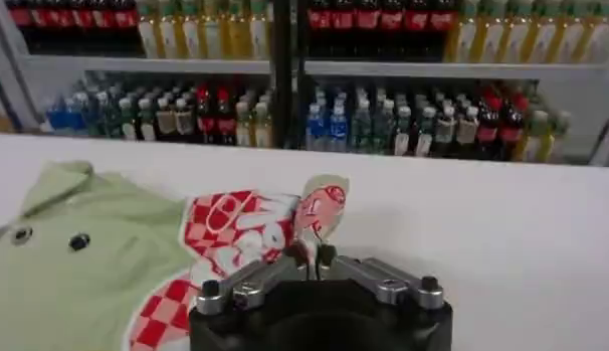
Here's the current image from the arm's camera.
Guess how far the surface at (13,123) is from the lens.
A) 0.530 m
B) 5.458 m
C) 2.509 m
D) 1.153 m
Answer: D)
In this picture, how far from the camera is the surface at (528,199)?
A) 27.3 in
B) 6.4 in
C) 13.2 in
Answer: C)
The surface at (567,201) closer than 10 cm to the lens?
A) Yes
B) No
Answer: B)
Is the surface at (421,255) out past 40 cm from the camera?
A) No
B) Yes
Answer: A)
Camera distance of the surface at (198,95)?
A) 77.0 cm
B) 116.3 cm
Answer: B)
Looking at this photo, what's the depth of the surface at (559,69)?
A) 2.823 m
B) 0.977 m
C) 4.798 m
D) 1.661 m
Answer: B)
